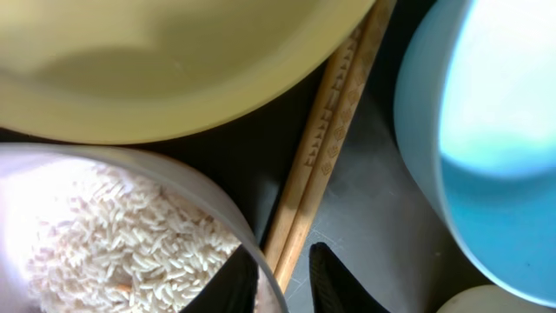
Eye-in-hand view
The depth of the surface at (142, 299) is 4in.
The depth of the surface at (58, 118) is 3in.
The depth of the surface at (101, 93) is 4in.
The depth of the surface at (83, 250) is 4in.
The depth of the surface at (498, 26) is 4in.
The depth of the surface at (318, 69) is 4in.
